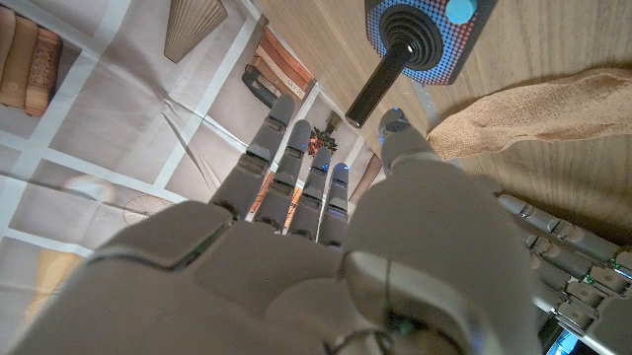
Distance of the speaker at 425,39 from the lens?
16.0 cm
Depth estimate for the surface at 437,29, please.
15.0 cm
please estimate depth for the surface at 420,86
27.0 cm
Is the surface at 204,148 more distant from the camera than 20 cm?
yes
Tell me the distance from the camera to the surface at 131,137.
36.3 cm
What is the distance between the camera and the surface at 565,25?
13.5 cm
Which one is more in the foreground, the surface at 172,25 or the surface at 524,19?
the surface at 524,19
